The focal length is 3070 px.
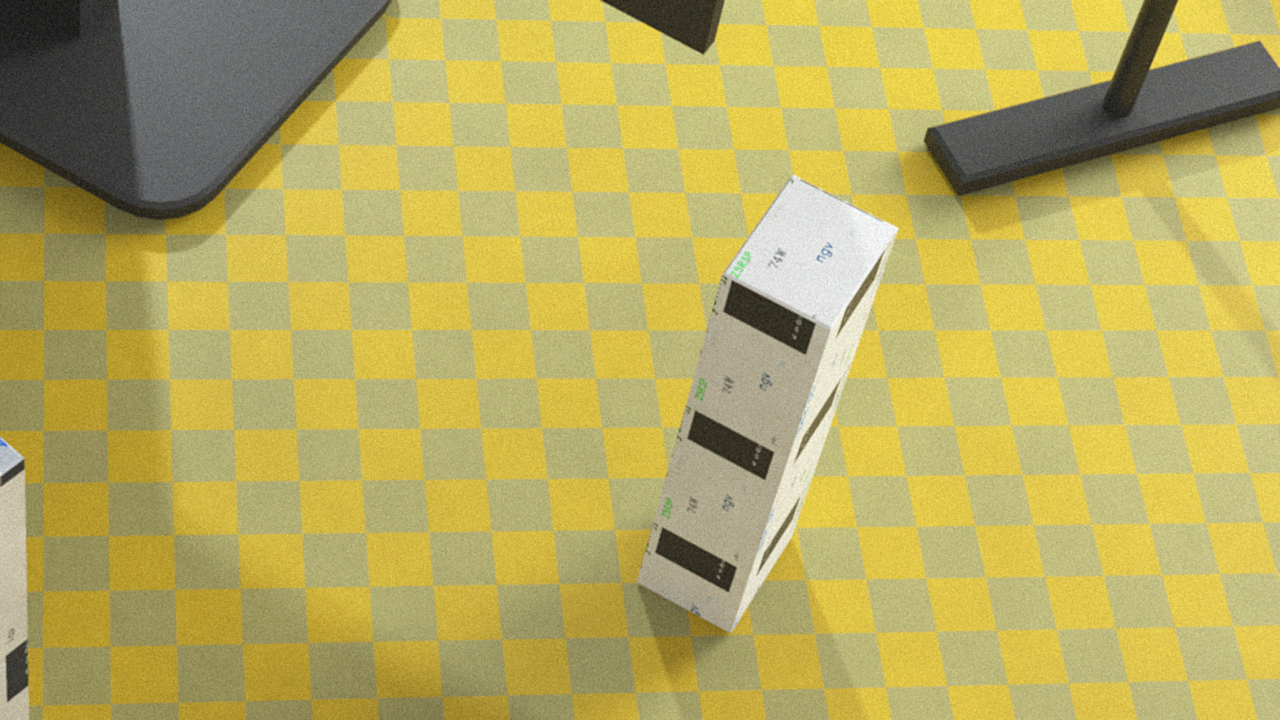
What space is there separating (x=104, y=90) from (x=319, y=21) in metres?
0.09

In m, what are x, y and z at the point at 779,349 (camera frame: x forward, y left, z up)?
(0.955, -0.043, 0.003)

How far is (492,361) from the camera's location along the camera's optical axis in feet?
3.72

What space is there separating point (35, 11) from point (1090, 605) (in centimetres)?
46.1

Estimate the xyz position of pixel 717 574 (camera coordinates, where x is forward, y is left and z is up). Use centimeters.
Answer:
(105.6, -2.7, -7.4)

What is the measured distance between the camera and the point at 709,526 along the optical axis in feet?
3.41

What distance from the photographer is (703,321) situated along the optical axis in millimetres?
1159

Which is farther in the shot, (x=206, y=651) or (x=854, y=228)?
(x=206, y=651)

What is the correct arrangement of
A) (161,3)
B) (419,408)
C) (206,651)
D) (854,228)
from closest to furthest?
1. (854,228)
2. (206,651)
3. (419,408)
4. (161,3)

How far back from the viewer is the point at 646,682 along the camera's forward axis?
1061 mm

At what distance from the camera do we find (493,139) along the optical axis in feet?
3.93

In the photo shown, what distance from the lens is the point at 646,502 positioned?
43.52 inches

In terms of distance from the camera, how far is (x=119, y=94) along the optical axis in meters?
1.17

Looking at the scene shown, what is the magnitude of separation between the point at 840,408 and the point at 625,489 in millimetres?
92

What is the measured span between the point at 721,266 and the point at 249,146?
185 mm

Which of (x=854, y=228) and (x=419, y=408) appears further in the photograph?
(x=419, y=408)

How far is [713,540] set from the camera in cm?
104.3

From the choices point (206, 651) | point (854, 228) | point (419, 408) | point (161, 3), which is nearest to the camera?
point (854, 228)

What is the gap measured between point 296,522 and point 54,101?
0.20 meters

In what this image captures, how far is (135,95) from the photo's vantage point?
1.17 meters

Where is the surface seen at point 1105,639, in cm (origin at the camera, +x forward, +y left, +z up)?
(110.0, -16.7, -10.0)

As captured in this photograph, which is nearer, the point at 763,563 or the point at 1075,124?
the point at 763,563

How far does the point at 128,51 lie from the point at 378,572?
0.25 metres
